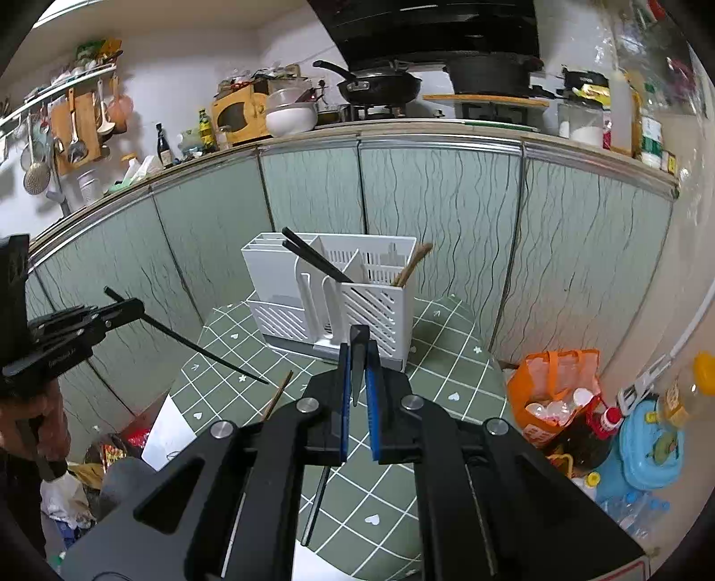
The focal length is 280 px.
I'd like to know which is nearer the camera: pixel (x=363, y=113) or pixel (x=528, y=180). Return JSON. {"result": "pixel (x=528, y=180)"}
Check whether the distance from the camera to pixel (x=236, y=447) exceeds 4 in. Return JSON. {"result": false}
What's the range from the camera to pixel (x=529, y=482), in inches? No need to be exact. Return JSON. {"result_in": 2}
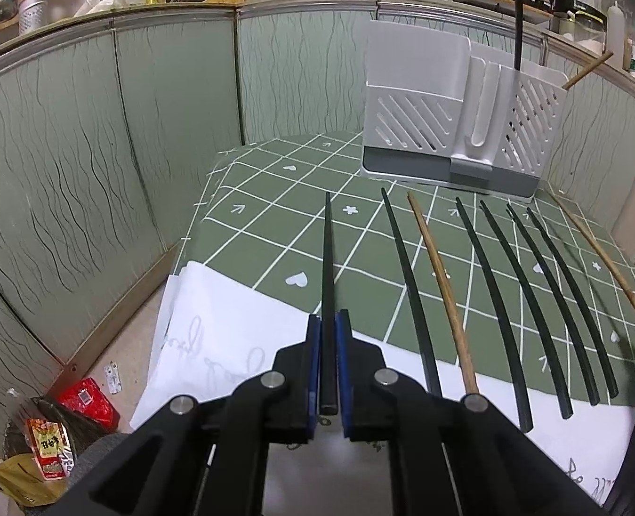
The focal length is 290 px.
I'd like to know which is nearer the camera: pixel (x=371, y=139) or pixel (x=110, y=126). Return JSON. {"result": "pixel (x=371, y=139)"}
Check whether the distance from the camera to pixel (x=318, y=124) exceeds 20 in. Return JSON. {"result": true}
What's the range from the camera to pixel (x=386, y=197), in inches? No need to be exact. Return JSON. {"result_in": 11}
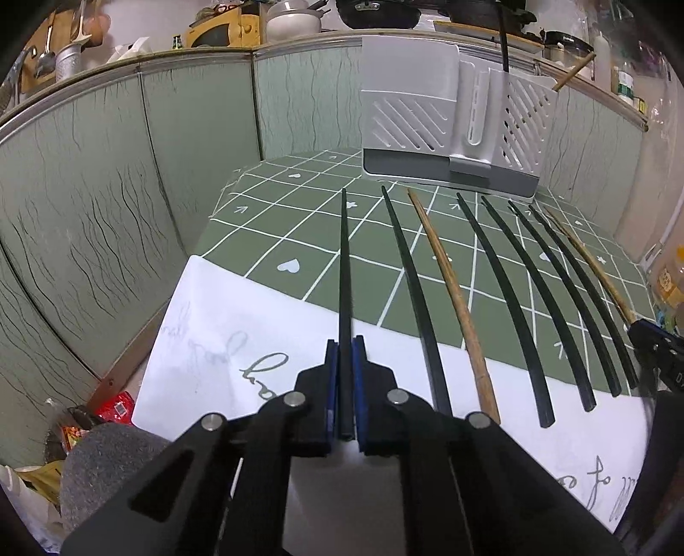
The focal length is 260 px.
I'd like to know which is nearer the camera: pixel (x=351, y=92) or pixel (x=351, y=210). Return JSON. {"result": "pixel (x=351, y=210)"}
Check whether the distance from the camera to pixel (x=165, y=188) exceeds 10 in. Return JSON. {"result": true}
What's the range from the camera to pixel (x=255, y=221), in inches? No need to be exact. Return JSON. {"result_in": 9}
